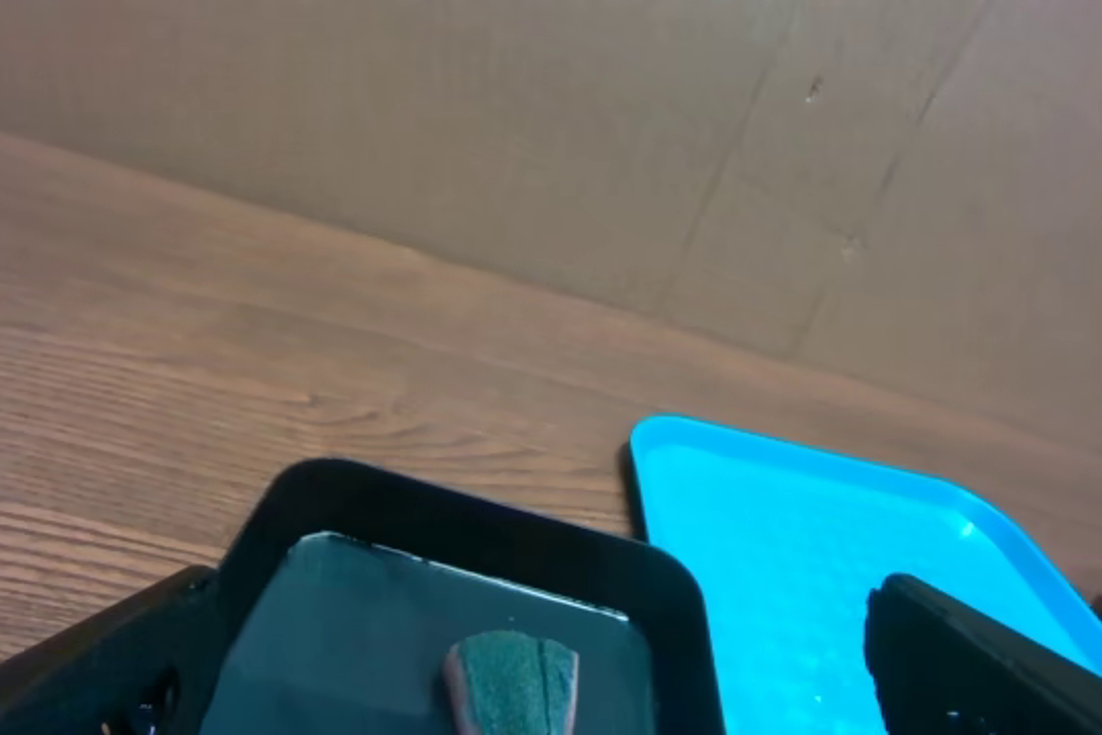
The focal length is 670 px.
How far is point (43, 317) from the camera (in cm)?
37.0
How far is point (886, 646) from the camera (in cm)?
9.2
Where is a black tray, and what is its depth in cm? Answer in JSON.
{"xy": [305, 513], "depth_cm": 28.6}
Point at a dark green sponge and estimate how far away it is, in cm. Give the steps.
Pixel: (511, 684)
Edges: (447, 682), (576, 682)
Apparent size = 576 - 447 = 129 px
Actual size ~ 4.7 cm
Distance = focal length * actual size / apparent size = 670 * 4.7 / 129 = 24.4 cm
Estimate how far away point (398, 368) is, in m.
0.44
